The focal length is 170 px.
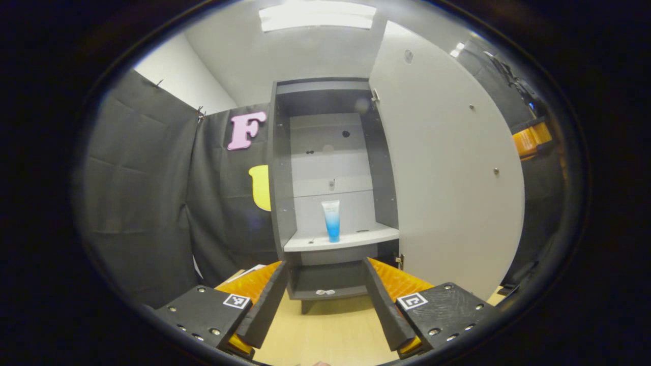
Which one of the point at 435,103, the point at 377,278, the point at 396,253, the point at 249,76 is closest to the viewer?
the point at 377,278

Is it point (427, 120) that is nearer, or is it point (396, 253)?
point (427, 120)

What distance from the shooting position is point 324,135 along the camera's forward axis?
812 mm

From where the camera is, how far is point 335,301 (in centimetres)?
47.7

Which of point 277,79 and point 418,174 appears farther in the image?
point 277,79

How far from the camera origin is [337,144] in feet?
2.648

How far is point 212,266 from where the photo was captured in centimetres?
85.0

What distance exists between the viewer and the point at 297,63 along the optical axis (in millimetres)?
1754

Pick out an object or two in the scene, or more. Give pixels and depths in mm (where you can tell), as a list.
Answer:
- counter [326, 335]
- shelf [344, 241]: 476 mm
- cabinet door [447, 173]: 244 mm
- blue tube [332, 219]: 483 mm

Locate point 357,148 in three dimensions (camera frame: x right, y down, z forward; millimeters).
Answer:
(172, -216, 806)

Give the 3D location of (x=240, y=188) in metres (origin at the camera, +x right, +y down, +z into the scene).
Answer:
(-0.563, 0.021, 0.994)

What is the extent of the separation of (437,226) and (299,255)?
0.612 meters

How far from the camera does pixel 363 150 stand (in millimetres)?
804

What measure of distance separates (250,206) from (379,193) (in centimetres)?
79.4

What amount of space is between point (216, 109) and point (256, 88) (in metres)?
0.834

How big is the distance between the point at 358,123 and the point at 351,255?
31.44 inches

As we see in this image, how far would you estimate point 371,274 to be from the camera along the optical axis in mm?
113

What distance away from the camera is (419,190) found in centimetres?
34.8
